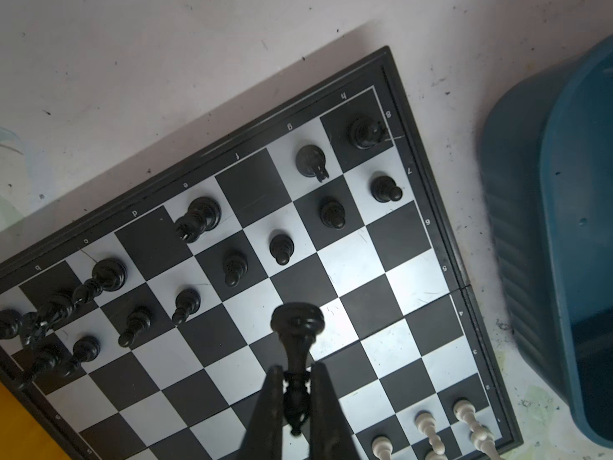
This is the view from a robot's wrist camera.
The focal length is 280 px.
(1) Need the farther of the spot at pixel (263, 116) and the spot at pixel (544, 353) from the camera.
Solution: The spot at pixel (544, 353)
(2) What's the distance to the spot at pixel (188, 309) from the camera position?
Solution: Approximately 0.177 meters
(3) So how far away from us is the spot at pixel (57, 123) in this picture?
Solution: Approximately 0.172 meters
(4) What's the camera's distance to the spot at pixel (241, 76)?
Solution: Approximately 0.176 meters
